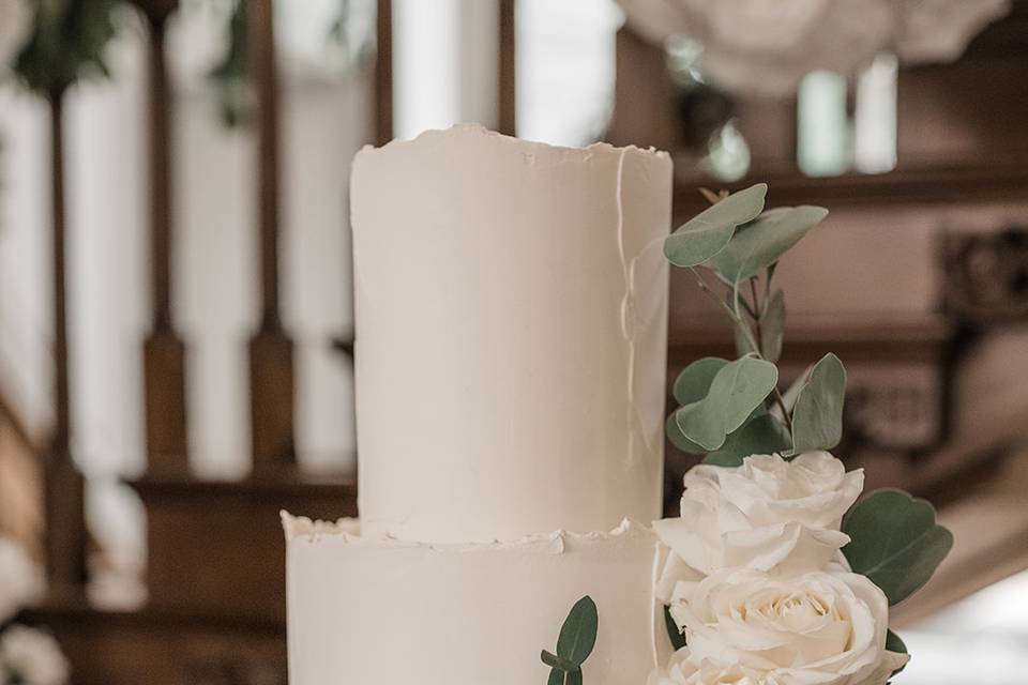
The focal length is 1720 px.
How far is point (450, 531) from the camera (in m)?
0.844
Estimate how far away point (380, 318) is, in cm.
85.7
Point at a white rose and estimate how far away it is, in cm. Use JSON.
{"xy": [762, 514], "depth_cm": 76.4}
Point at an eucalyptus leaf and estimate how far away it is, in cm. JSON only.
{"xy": [764, 241], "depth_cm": 80.7}
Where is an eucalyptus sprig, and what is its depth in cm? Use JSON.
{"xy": [758, 324], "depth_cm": 84.9}
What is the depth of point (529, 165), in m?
0.830
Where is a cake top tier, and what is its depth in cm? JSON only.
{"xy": [509, 334], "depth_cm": 83.3}
